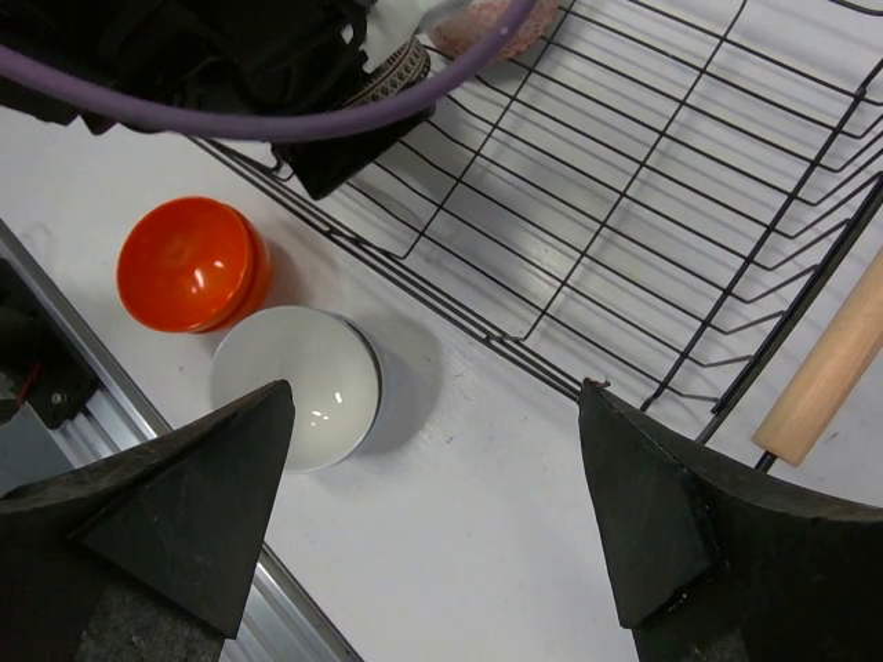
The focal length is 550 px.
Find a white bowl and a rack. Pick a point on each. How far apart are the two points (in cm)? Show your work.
White bowl: at (308, 348), depth ≈ 43.4 cm
Rack: at (627, 207), depth ≈ 41.6 cm
Gap across the image ≈ 27.2 cm
Depth gap = 43.4 − 41.6 = 1.8 cm
Distance = √(gap across the image² + depth gap²) = √(27.2² + 1.8²) = 27.3 cm
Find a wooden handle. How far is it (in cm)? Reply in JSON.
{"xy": [850, 341], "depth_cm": 20.1}
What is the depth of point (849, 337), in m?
0.20
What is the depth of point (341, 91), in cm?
29.3
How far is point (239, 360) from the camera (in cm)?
38.4
